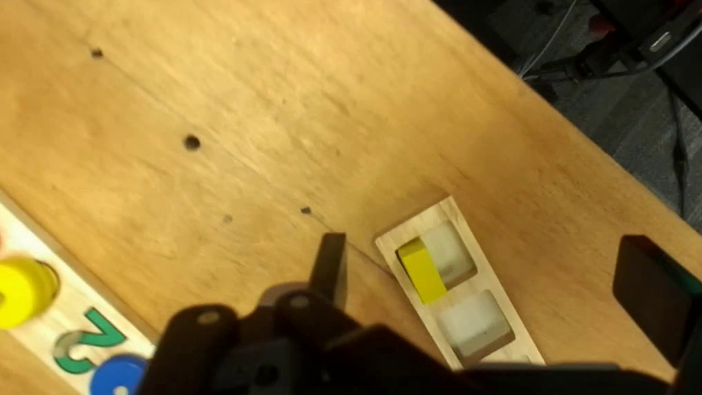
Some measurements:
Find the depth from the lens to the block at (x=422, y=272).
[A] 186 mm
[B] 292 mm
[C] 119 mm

B

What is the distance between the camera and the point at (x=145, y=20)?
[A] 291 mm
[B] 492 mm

A

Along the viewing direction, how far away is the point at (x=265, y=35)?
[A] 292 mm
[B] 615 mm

A

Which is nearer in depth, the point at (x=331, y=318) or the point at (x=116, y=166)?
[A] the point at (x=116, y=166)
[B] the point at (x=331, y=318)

B

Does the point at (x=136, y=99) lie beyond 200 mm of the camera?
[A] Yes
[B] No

A

